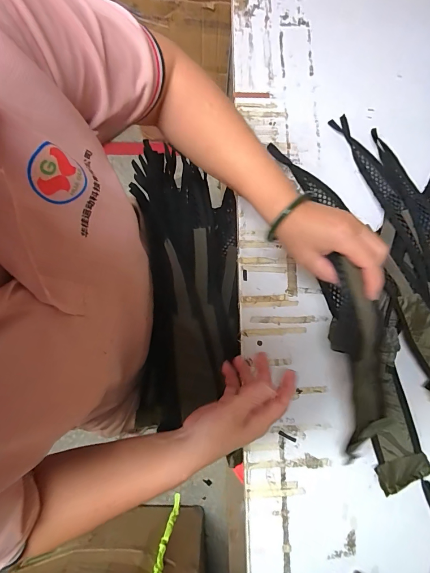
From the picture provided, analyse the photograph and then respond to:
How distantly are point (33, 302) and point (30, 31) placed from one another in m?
0.180

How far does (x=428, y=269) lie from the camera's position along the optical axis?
492mm

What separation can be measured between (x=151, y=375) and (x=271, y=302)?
0.215m

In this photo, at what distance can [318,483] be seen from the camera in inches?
18.04

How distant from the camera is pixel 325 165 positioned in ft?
1.824

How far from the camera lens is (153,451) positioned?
354mm

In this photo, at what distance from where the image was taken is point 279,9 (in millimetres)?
600

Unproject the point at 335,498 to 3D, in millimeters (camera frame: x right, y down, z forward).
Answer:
(170, 299, 452)

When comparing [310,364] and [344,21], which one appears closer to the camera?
[310,364]

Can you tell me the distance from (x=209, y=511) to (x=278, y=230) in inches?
44.10

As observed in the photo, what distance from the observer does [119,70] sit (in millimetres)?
282

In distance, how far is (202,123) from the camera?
0.347m

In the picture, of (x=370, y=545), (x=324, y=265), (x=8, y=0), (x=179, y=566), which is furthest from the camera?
(x=179, y=566)

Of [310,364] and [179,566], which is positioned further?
[179,566]

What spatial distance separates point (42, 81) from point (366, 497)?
59.9cm

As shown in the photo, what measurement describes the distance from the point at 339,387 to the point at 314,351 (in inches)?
2.52

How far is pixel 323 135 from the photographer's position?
1.848 feet

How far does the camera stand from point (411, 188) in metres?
0.521

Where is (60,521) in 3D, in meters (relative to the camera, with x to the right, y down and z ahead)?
(-0.155, 0.235, 0.320)

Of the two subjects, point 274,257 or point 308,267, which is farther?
point 274,257

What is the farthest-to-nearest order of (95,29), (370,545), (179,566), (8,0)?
(179,566)
(370,545)
(95,29)
(8,0)

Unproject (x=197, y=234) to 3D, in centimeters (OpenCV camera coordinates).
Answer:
(-3.0, -8.7, 53.4)

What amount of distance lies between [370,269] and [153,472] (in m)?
0.304
